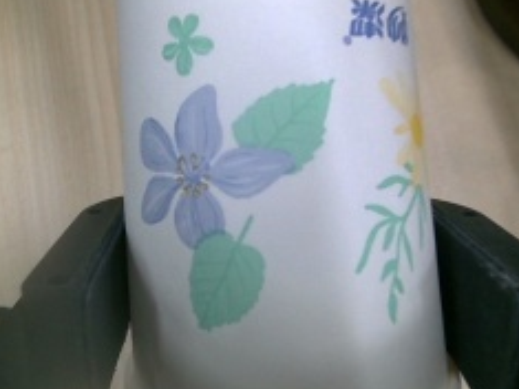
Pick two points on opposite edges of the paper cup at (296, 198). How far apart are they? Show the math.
Physical size ~ 4.3 cm
Endpoints: (127, 202), (427, 195)
Size in pixels = sqrt((427 - 127)**2 + (202 - 195)**2) = 300 px
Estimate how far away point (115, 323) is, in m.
0.07
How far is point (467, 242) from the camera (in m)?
0.07
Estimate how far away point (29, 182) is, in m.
0.17
